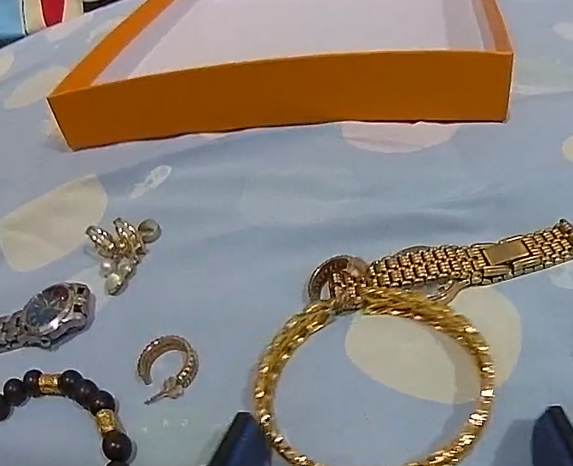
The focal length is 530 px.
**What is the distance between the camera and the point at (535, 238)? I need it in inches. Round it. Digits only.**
6

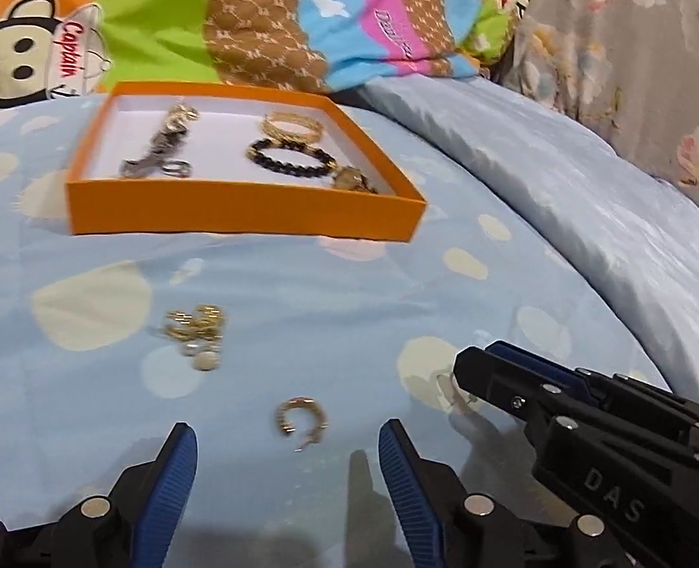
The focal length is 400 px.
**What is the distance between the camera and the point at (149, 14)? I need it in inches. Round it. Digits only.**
14

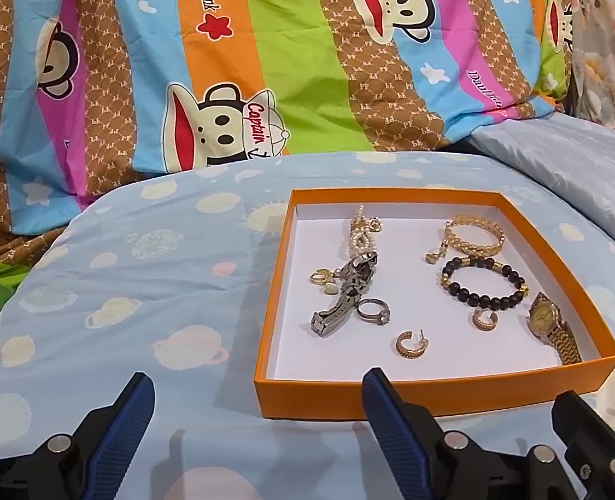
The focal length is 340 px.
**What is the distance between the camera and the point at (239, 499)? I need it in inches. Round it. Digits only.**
4

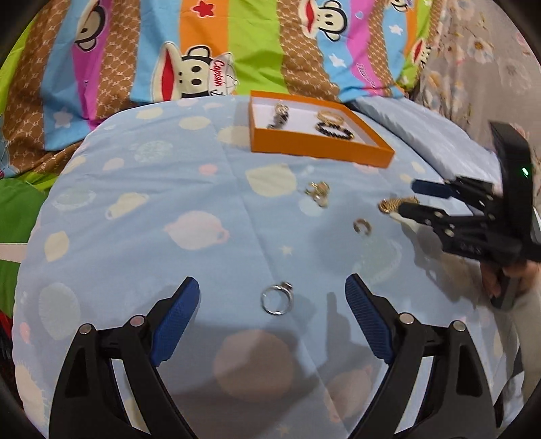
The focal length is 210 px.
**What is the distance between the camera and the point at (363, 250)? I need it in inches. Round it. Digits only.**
7

